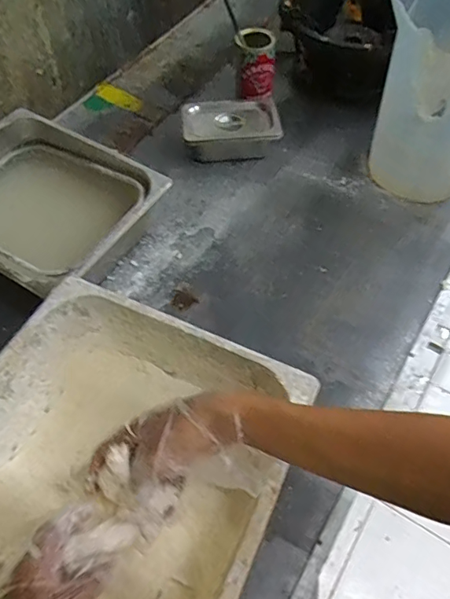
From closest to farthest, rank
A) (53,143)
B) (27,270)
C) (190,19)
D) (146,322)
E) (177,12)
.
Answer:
1. (146,322)
2. (27,270)
3. (53,143)
4. (190,19)
5. (177,12)

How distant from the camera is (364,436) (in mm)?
358

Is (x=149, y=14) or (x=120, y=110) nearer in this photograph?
(x=120, y=110)

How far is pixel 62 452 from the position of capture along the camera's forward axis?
0.587m

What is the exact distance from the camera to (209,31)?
3.847 feet

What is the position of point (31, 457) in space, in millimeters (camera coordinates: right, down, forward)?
(-234, 191, 573)

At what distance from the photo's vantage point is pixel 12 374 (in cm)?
52.8

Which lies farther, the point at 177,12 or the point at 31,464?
the point at 177,12

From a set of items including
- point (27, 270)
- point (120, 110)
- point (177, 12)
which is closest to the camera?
point (27, 270)

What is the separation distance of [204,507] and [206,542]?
3.6cm

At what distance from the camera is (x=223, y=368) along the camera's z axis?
21.64 inches

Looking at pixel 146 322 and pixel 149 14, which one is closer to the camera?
pixel 146 322

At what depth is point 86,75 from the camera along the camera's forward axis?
146.8 cm

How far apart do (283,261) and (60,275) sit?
0.341 metres

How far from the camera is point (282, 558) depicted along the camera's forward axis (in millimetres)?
533

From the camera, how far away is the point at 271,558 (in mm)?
534

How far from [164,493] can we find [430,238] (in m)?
0.597

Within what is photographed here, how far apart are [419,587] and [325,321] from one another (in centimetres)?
91.1

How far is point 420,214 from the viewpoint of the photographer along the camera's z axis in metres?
0.805

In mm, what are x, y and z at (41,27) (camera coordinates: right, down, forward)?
(-498, -739, 1287)

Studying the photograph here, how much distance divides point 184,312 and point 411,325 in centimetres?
33.5

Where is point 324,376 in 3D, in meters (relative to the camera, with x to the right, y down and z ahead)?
(0.137, 0.106, 0.654)

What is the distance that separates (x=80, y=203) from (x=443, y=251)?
2.106 feet
